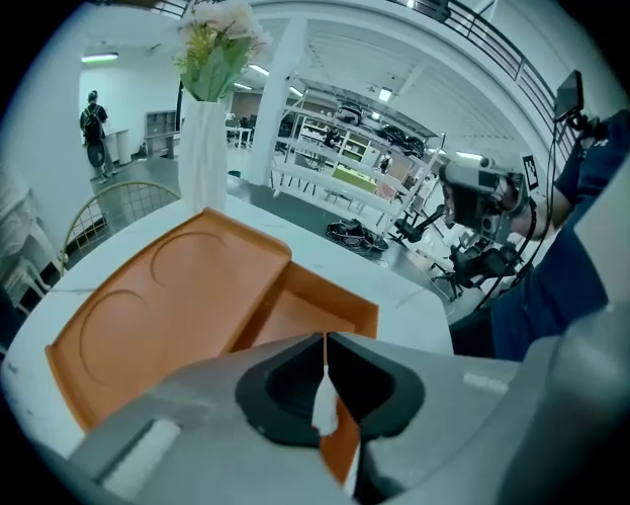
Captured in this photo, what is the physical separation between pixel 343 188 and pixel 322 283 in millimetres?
2140

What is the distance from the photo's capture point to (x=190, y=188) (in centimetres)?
17.2

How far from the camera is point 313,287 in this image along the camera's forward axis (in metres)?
0.195

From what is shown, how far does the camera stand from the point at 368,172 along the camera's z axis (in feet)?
5.836

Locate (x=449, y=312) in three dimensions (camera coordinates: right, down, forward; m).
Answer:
(1.541, 0.683, 1.327)

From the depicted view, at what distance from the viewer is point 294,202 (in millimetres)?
2084

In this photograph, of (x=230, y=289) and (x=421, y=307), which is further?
(x=421, y=307)

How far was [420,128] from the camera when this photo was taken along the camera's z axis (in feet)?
4.543

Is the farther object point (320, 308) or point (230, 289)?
point (320, 308)

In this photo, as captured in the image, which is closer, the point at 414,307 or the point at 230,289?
the point at 230,289

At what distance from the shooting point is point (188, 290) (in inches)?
4.56

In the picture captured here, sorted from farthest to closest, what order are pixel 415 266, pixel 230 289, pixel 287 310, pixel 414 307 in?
pixel 415 266, pixel 414 307, pixel 287 310, pixel 230 289

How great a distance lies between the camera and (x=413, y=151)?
4.713 ft

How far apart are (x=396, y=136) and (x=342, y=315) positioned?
6.906 feet

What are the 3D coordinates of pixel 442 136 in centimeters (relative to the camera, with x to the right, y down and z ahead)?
(144.7, -136.1, 118.3)

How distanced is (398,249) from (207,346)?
7.428 ft

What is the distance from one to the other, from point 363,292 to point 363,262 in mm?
84

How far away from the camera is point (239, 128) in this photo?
4.148m

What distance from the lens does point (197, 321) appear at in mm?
103

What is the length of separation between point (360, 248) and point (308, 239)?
1.431 meters

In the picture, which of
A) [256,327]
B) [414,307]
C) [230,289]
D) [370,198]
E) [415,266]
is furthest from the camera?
[370,198]

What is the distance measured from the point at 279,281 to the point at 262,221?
180 mm

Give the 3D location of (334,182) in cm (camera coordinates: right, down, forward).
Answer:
(28.4, -105.7, 218.2)
